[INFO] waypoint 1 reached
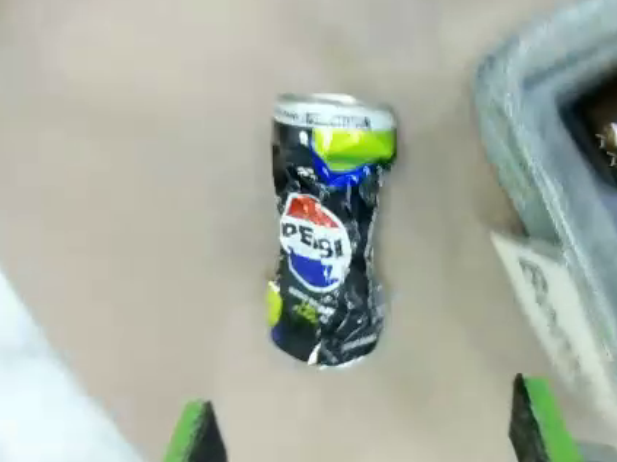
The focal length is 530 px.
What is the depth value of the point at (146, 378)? 343 mm
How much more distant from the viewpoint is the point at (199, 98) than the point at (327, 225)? 38 mm
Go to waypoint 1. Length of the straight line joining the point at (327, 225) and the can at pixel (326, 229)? 2 mm
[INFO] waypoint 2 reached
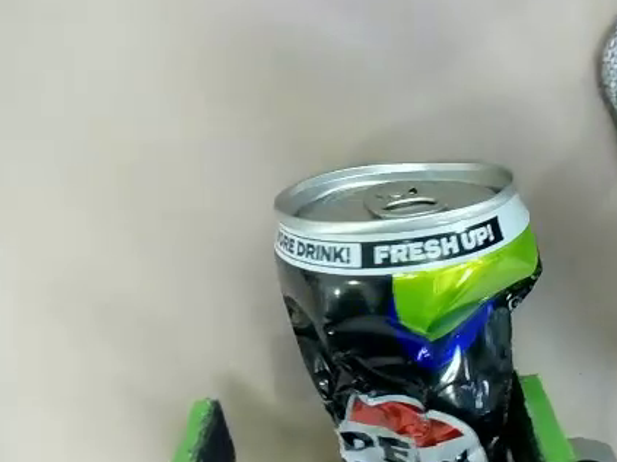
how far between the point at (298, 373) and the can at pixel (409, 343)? 68 mm
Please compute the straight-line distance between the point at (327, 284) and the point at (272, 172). 52 mm
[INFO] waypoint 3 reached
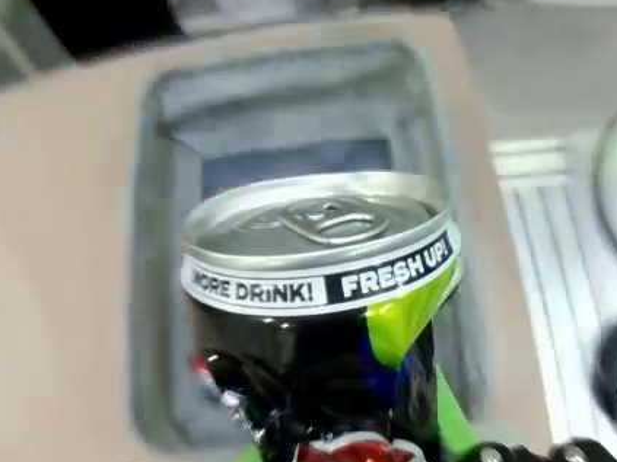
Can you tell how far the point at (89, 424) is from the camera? 378 mm
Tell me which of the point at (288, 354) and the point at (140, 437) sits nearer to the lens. the point at (288, 354)
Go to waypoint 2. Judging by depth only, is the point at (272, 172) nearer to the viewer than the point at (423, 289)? no
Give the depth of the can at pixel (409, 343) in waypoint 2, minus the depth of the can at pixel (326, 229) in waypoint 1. -141 mm
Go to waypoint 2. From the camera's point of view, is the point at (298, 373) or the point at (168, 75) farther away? the point at (298, 373)
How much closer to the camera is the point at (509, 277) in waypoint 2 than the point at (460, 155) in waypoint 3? 335 mm
